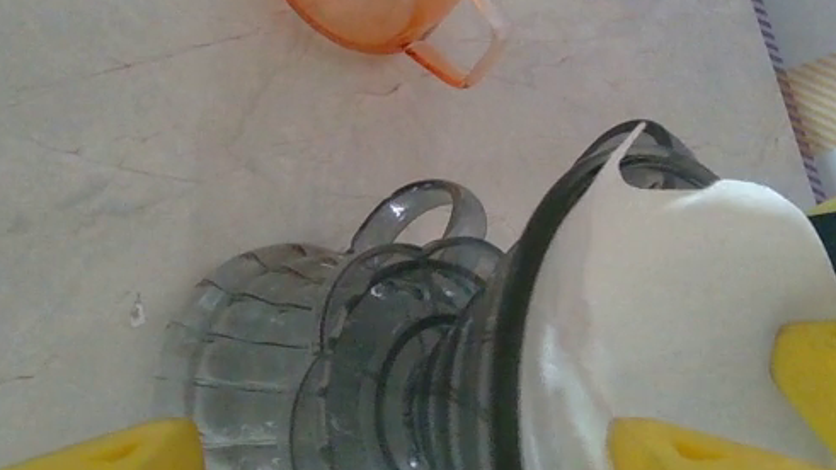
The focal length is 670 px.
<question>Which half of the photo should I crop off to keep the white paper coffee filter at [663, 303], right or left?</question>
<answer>left</answer>
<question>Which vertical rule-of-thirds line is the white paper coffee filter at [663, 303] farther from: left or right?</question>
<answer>left</answer>
